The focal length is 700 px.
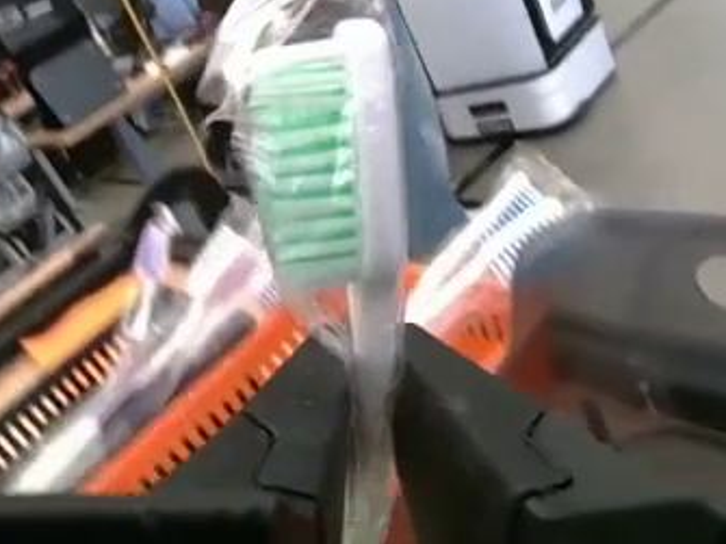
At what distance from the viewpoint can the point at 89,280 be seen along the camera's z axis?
1.829ft

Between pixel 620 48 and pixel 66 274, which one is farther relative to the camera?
pixel 620 48

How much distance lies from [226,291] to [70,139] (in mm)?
1850

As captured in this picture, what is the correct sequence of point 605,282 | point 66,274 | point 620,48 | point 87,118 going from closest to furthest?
point 605,282, point 66,274, point 87,118, point 620,48

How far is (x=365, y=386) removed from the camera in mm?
95

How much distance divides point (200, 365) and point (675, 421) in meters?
0.175

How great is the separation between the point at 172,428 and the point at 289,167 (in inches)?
7.98

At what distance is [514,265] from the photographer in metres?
0.228

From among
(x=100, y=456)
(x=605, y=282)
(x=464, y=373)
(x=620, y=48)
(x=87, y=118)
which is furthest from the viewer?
(x=620, y=48)

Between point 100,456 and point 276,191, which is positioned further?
point 100,456

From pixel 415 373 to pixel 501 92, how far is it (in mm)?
2346

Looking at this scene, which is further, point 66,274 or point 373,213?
point 66,274

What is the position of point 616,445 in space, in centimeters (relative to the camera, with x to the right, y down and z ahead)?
(8.2, 5.6, 24.1)

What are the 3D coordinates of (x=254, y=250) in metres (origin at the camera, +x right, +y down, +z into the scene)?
(-0.046, -0.009, 0.287)

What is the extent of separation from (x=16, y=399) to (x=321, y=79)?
0.324 meters

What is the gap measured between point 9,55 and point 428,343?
2098mm

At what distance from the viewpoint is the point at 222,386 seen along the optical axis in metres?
0.277

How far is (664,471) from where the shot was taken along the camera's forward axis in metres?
0.230

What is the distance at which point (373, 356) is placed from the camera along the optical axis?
94 mm

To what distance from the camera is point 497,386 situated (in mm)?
83

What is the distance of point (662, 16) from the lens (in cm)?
273.7

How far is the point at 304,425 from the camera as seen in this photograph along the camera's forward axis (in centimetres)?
7.1

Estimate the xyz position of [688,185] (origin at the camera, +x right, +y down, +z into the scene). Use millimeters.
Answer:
(813, -222, 1839)
